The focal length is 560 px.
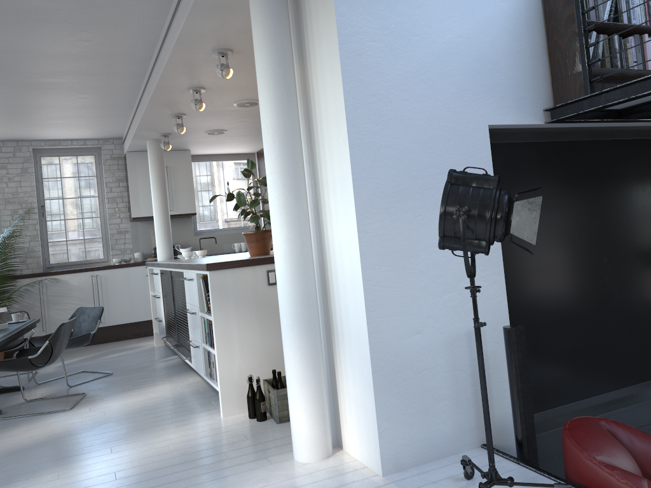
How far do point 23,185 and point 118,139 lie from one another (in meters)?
1.63

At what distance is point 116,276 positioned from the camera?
883 centimetres

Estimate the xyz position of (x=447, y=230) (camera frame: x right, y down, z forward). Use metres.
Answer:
(0.55, 0.04, 2.54)

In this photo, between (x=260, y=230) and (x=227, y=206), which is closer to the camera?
(x=260, y=230)

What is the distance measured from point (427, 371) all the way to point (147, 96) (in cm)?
465

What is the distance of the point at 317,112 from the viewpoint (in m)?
3.41

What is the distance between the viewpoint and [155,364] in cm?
672

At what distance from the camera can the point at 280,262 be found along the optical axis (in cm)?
338

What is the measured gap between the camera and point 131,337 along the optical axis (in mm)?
8923

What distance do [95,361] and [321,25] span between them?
5.83 metres

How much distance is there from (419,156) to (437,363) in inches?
46.9

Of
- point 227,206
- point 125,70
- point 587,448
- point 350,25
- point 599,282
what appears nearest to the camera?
point 587,448

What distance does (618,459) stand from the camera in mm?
2804

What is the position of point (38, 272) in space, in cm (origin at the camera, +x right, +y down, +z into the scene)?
(-437, 78, 858)

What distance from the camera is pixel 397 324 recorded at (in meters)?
3.12

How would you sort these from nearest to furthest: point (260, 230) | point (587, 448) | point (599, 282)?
point (587, 448) → point (599, 282) → point (260, 230)

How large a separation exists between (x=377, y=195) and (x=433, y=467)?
1522mm

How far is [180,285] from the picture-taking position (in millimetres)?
5754

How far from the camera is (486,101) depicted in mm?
3479

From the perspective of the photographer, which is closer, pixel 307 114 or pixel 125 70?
pixel 307 114

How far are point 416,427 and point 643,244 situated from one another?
90.6 inches

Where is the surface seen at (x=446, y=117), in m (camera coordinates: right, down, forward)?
(0.72, -0.62, 3.35)

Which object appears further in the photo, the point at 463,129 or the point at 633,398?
the point at 633,398
